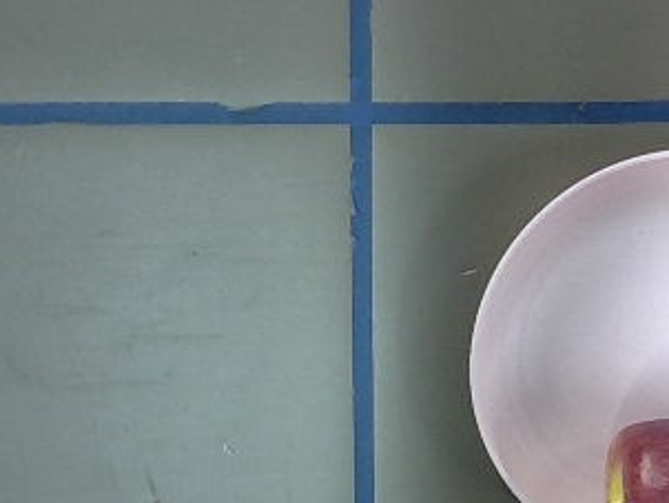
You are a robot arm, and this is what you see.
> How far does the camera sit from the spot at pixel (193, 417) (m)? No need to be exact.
0.50
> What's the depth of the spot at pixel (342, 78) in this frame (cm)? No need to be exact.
47
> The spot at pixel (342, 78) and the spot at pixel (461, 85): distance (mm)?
54
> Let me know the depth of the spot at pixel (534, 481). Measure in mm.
472
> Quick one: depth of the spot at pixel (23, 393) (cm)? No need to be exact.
51
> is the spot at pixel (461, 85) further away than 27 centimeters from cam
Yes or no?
yes
